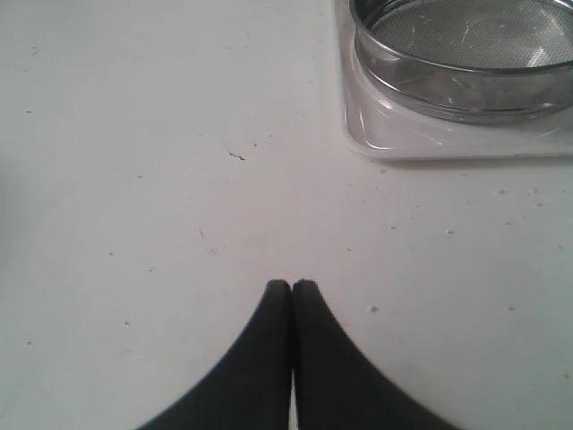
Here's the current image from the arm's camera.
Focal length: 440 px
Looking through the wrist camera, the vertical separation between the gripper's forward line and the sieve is 40 millimetres up.
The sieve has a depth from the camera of 290 millimetres.
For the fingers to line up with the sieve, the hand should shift 107 millimetres to the right.
